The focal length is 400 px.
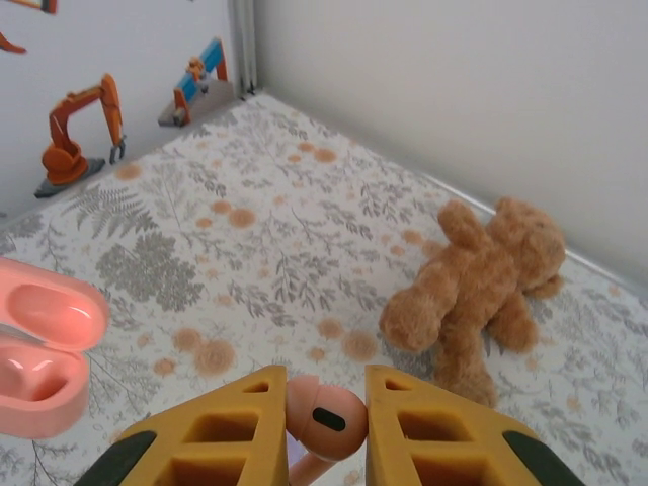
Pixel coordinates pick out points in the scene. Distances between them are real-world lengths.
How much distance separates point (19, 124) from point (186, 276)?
343 mm

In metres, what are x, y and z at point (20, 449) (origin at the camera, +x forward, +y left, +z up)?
(0.392, 0.301, -0.205)

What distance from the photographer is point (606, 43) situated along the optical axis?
46.7cm

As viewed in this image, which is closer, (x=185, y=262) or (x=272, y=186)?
(x=185, y=262)

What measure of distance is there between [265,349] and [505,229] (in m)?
0.336

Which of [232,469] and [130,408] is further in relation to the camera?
[130,408]

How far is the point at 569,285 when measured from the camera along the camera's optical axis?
1.866ft

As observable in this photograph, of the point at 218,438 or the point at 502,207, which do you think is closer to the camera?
the point at 218,438

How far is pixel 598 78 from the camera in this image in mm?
491

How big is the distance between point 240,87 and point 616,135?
70.1 centimetres

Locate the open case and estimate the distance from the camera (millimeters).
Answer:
(38, 362), 124 millimeters

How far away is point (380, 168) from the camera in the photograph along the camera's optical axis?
2.298ft

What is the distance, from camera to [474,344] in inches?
17.07

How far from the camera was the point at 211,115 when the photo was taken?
0.782 metres

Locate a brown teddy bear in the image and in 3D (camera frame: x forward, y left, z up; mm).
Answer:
[479,289], at (464, -180, -55)

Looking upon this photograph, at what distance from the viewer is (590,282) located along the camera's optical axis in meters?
0.573

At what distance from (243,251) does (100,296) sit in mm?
440

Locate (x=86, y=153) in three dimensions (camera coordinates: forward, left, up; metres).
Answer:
(0.682, 0.411, 0.153)

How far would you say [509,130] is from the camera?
0.602 meters
